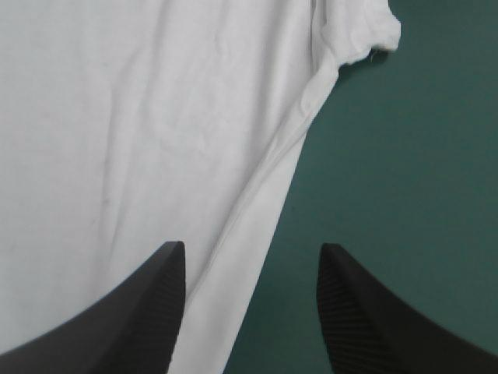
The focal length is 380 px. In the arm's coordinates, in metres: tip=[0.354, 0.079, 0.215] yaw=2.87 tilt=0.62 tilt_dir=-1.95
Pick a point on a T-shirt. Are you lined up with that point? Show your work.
T-shirt: at (156, 117)
Spot straight below the gripper: (232, 268)
Offset right in the image ≈ -0.056 m
Offset up in the image ≈ 0.101 m
Image right, in the arm's axes = (cos(yaw), sin(yaw)) = (cos(2.87), sin(2.87)) = (-0.963, 0.268)
Image up, in the arm's axes = (-sin(yaw), cos(yaw)) = (-0.268, -0.963)
Move = offset right * image right + offset up * image up = -0.056 * (-0.963, 0.268) + 0.101 * (-0.268, -0.963) = (0.027, -0.112) m
Goal = tip + move = (0.354, 0.079) + (0.027, -0.112) = (0.381, -0.033) m
Distance to move = sqrt(0.027^2 + (-0.112)^2) = 0.115 m
Lined up (within 0.02 m)? 0.115 >= 0.02, so no
